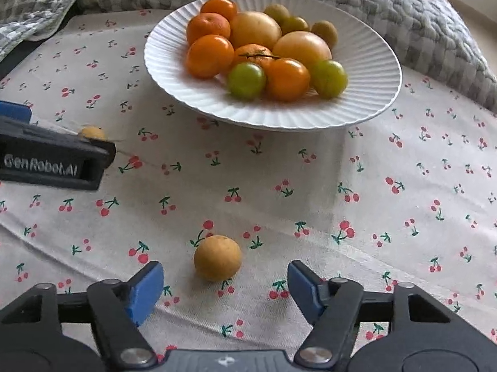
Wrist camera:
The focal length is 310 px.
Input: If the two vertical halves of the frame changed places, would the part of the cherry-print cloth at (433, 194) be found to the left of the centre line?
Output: yes
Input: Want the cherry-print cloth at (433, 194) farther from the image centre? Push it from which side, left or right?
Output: left
